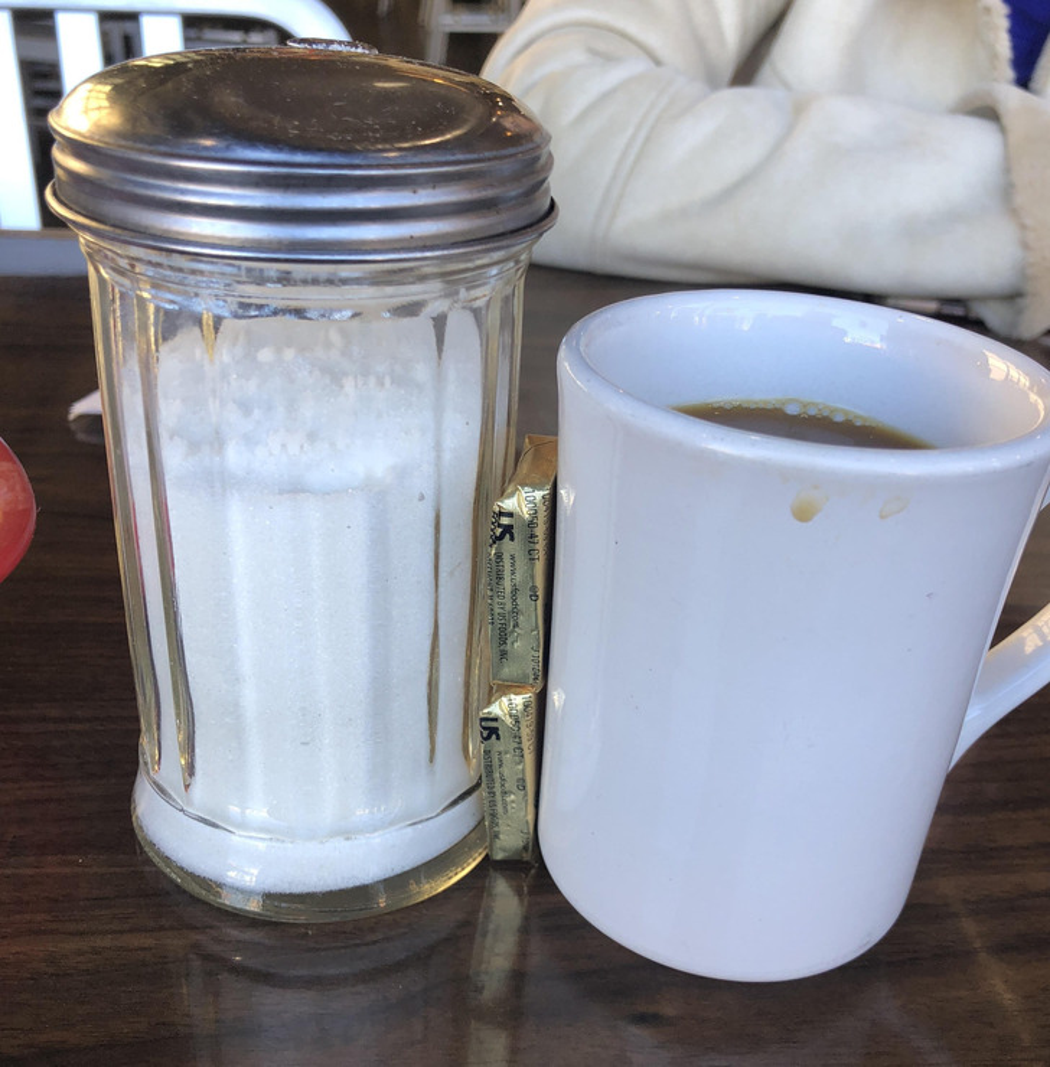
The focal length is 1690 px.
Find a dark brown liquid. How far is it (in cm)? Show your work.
Position in the image: (805, 421)
Edges: (678, 407), (929, 444)
Apparent size = √((929 − 678)² + (444 − 407)²) = 254 px
Real size ≈ 4.2 cm
Depth = focal length × real size ÷ apparent size = 1690 × 4.2 ÷ 254 = 27.9 cm
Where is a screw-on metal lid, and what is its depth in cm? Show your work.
Position in the image: (299, 155)
Edges: (56, 146), (550, 163)
Apparent size = √((550 − 56)² + (163 − 146)²) = 494 px
Real size ≈ 7.2 cm
Depth = focal length × real size ÷ apparent size = 1690 × 7.2 ÷ 494 = 24.6 cm
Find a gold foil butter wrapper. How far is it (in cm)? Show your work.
Position in the image: (524, 568)
Edges: (512, 684), (532, 436)
Apparent size = √((532 − 512)² + (684 − 436)²) = 249 px
Real size ≈ 4.1 cm
Depth = focal length × real size ÷ apparent size = 1690 × 4.1 ÷ 249 = 27.8 cm
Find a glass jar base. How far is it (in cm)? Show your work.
Position in the image: (307, 862)
Edges: (146, 851), (475, 865)
Apparent size = √((475 − 146)² + (865 − 851)²) = 329 px
Real size ≈ 5.7 cm
Depth = focal length × real size ÷ apparent size = 1690 × 5.7 ÷ 329 = 29.3 cm
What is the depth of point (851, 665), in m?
0.244
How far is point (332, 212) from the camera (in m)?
0.242
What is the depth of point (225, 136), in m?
0.241
